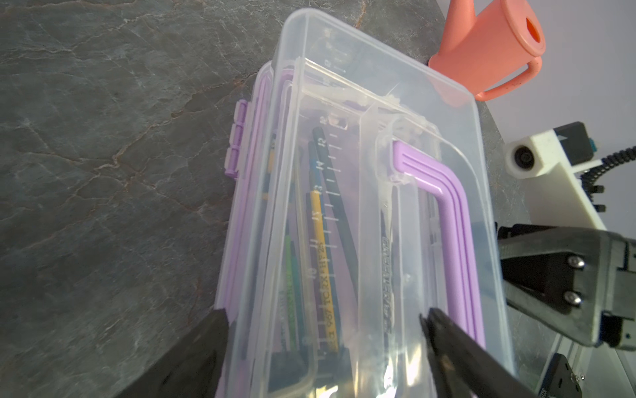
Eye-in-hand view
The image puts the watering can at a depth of 29.4 cm.
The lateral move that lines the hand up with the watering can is 23.3 cm right.
